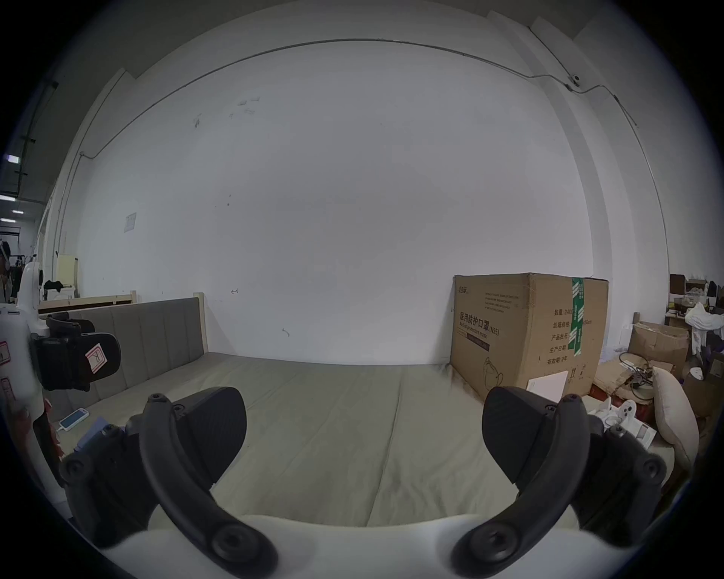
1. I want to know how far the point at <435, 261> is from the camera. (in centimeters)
Around 112.0 centimeters
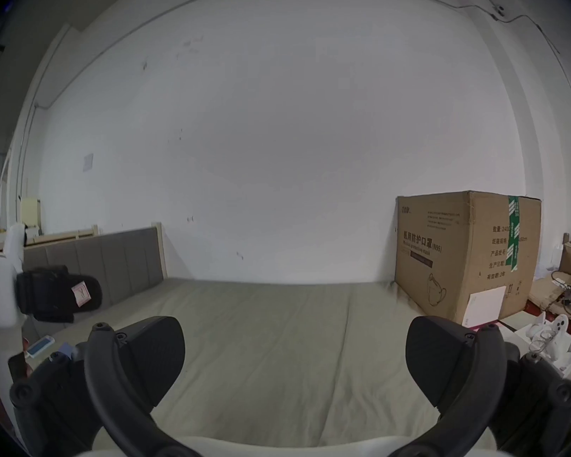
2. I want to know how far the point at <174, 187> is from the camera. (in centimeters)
Around 119.6 centimeters
